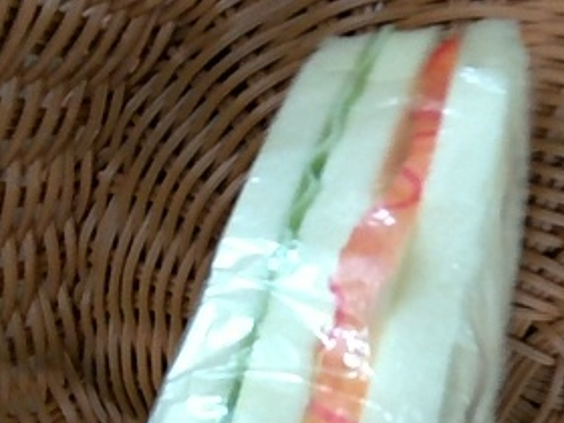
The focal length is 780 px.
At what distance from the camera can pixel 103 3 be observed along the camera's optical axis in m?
0.176

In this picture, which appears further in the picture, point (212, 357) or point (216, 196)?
point (216, 196)

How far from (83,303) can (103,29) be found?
0.077m

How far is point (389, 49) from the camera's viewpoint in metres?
0.161

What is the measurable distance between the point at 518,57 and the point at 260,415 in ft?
0.285

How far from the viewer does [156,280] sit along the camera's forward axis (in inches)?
8.30

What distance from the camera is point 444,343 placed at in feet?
0.422

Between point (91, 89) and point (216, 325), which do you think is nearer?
point (216, 325)

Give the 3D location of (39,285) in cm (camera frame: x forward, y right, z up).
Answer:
(21.2, -6.4, -2.0)

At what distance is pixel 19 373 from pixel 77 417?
23 millimetres

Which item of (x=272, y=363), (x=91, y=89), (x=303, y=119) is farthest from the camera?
(x=91, y=89)

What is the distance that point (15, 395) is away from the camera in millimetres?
213

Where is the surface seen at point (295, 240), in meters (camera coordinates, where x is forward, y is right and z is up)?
(0.138, 0.003, -0.005)

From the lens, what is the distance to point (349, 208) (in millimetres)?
138

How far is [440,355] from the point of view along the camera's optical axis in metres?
0.128

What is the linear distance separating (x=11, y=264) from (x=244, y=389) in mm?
99

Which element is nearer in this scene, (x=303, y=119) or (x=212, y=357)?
(x=212, y=357)

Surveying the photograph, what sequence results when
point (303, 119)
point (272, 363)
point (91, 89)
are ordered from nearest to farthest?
point (272, 363), point (303, 119), point (91, 89)

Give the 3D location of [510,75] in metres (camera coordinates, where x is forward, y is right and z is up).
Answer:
(0.150, 0.044, 0.026)

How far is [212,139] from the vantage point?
19.9cm

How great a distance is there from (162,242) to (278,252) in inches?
3.00

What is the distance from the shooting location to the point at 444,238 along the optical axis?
0.441ft

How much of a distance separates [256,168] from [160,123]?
56mm
